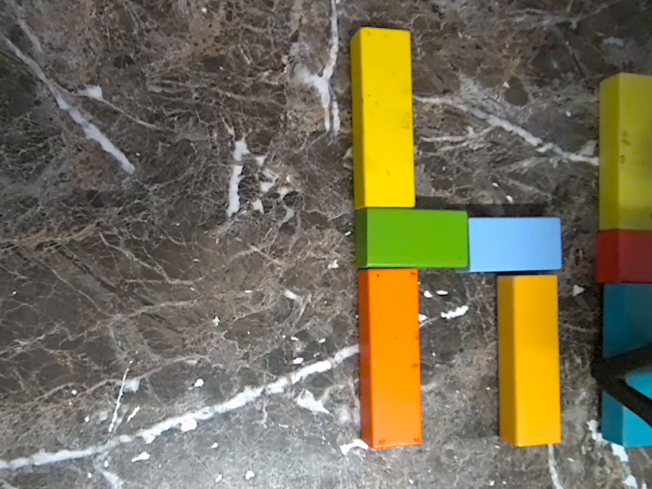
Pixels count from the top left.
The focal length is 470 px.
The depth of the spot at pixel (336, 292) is two hundred sixty-four millimetres.
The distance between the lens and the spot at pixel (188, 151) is two hundred thirty-nine millimetres.
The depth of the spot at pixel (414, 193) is two hundred eighty-five millimetres.
